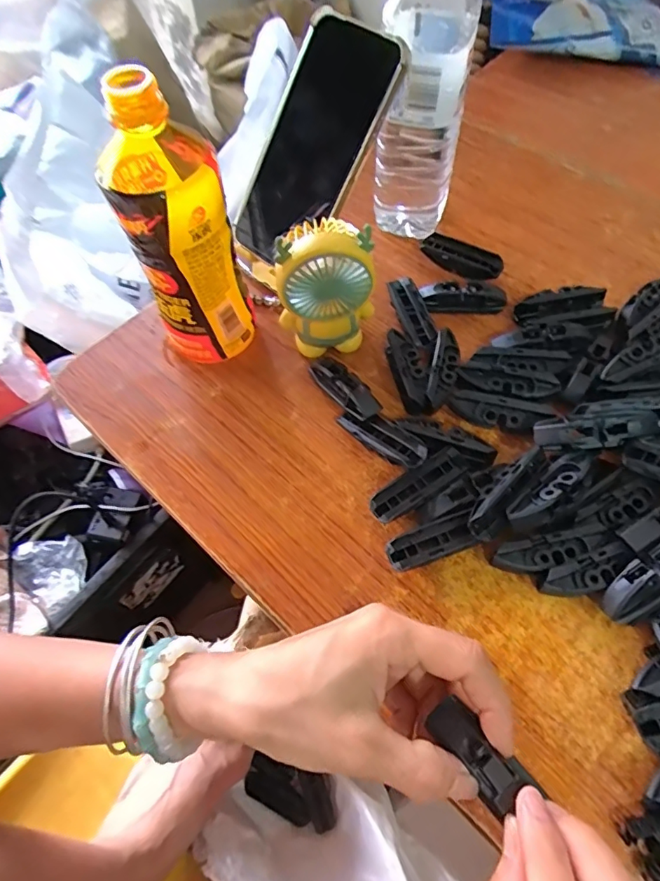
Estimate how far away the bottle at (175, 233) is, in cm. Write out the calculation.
Opposite edges: (111, 68), (240, 353)
Actual span ~ 21.4 cm
Apparent span = sqrt((240 - 111)**2 + (353 - 68)**2) = 313 px
Focal length ~ 510 px
Depth = focal length * actual span / apparent span = 510 * 21.4 / 313 = 34.9 cm
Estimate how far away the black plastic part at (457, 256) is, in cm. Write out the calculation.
Opposite edges: (420, 243), (501, 273)
Actual span ~ 7.5 cm
Apparent span = sqrt((501 - 420)**2 + (273 - 243)**2) = 86 px
Depth = focal length * actual span / apparent span = 510 * 7.5 / 86 = 44.5 cm
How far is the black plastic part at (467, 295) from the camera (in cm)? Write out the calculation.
Opposite edges: (420, 296), (506, 298)
Actual span ~ 7.1 cm
Apparent span = sqrt((506 - 420)**2 + (298 - 296)**2) = 86 px
Depth = focal length * actual span / apparent span = 510 * 7.1 / 86 = 42.1 cm
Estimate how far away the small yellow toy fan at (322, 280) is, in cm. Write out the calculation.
Opposite edges: (323, 217), (322, 355)
Actual span ~ 10.0 cm
Apparent span = sqrt((323 - 322)**2 + (355 - 217)**2) = 138 px
Depth = focal length * actual span / apparent span = 510 * 10.0 / 138 = 37.0 cm
